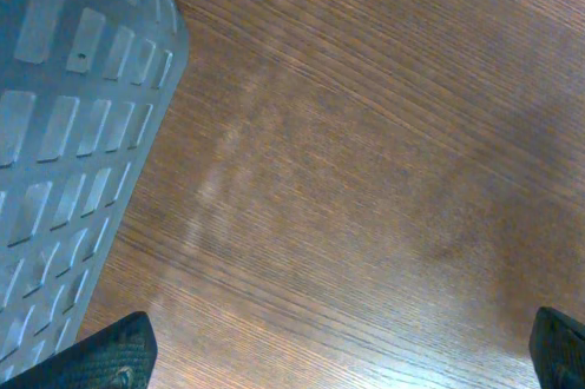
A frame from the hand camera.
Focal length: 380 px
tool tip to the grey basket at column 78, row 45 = 0.136 m
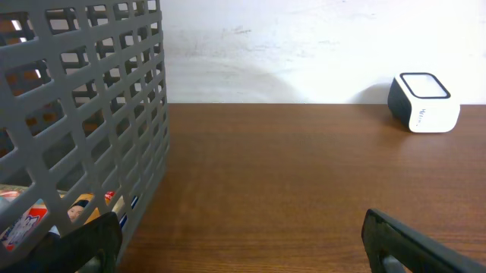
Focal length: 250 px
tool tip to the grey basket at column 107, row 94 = 0.155 m
